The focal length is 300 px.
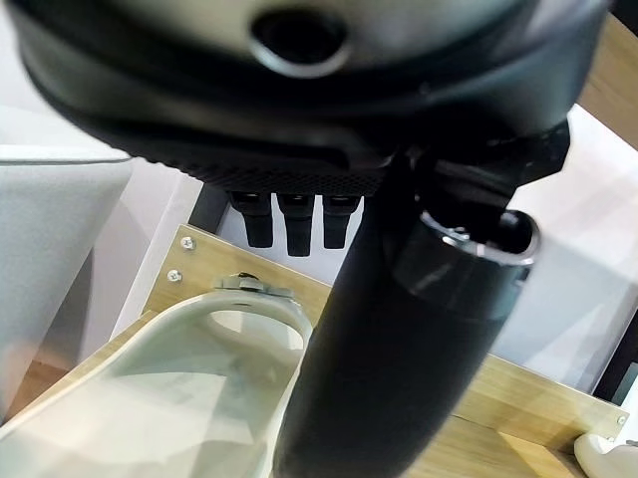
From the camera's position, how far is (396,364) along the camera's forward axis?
64 mm

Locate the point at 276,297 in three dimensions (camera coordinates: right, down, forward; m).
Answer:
(-0.037, 0.030, 0.196)

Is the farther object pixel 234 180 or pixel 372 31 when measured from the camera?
pixel 234 180

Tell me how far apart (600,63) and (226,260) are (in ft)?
0.984

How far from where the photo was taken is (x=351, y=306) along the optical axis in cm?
6.7

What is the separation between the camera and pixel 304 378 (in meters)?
0.083

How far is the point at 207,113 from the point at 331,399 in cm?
6.9

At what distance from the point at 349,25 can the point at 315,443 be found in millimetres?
98

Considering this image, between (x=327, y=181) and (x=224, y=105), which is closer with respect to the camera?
(x=224, y=105)

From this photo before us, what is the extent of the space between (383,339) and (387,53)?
5.1 centimetres

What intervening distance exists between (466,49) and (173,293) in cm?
26.0

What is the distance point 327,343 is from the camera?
7.4 cm

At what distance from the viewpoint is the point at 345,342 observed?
0.069 metres

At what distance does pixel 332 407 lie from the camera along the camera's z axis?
77 millimetres

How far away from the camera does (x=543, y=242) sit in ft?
1.199

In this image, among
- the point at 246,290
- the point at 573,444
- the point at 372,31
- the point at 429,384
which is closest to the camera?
the point at 372,31

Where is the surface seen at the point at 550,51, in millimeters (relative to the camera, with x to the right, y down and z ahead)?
(33, -30, 45)

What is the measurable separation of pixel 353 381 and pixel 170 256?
0.221m

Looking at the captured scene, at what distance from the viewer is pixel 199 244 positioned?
24.4cm

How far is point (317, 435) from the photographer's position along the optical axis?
84mm

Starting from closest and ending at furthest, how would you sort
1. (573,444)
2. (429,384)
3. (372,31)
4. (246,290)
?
(372,31)
(429,384)
(246,290)
(573,444)

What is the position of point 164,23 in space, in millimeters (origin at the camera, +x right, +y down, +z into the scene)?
(-22, -30, 40)
